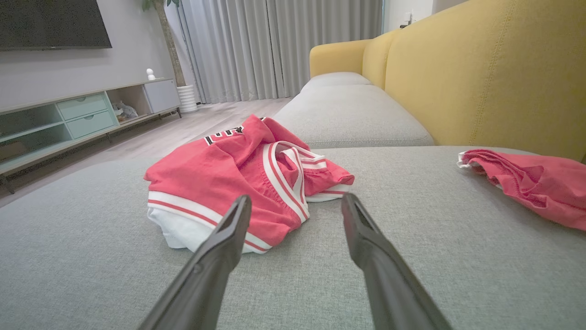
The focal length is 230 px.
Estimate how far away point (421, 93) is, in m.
0.821
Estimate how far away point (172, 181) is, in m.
0.244
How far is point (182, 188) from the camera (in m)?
0.237
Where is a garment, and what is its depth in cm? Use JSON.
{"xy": [238, 178], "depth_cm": 22.4}
